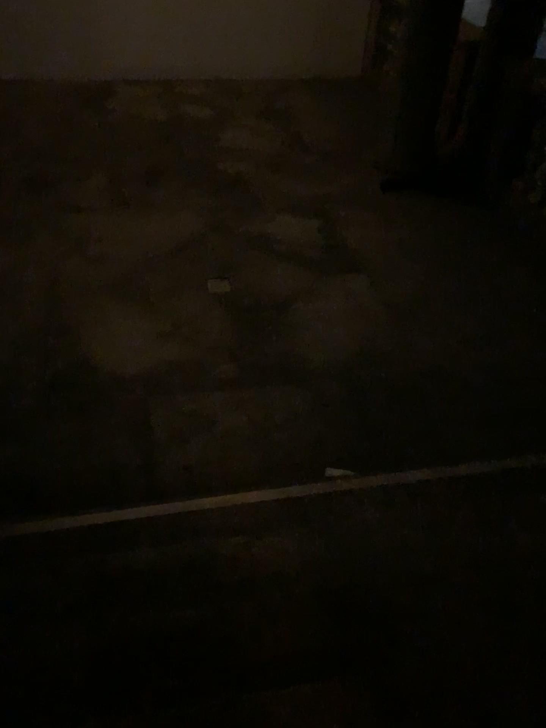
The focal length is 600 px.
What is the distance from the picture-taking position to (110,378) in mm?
3107

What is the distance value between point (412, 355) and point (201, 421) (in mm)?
1275

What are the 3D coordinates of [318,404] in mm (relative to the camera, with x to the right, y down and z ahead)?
(236, 241, 3049)

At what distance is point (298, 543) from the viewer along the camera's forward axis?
2098mm

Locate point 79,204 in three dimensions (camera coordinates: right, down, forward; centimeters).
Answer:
(-146, -115, 455)

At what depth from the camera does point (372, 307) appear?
12.3ft

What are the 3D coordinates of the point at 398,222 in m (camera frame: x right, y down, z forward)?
(0.97, -1.04, 4.63)

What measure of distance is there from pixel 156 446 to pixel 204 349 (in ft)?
2.43

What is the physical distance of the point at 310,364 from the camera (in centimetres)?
329

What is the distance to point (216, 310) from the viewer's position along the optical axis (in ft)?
11.9

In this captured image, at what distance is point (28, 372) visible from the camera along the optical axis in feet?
10.2

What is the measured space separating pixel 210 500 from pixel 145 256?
2127 millimetres

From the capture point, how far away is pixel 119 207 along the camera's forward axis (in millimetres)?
4559

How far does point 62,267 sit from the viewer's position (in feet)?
12.7

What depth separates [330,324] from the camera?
11.7 ft
